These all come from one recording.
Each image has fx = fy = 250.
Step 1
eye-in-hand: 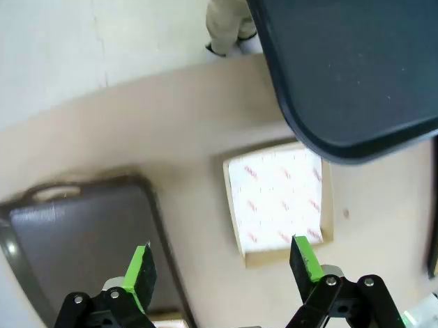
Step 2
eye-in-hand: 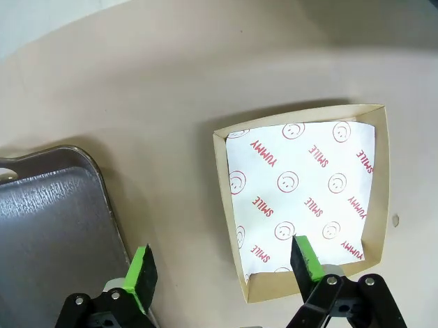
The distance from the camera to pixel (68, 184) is 19 centimetres.
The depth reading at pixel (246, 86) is 18 centimetres.
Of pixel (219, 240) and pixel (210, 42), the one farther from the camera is pixel (219, 240).
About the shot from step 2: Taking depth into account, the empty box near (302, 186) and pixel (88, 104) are 18 centimetres apart.
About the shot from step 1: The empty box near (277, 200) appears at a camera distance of 32 centimetres.
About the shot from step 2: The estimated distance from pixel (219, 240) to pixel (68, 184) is 14 centimetres.
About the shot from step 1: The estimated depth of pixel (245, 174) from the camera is 31 centimetres.
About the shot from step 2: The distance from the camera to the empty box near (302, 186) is 19 centimetres.
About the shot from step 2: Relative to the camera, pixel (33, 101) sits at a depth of 17 centimetres.
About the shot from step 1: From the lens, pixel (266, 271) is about 34 centimetres away.
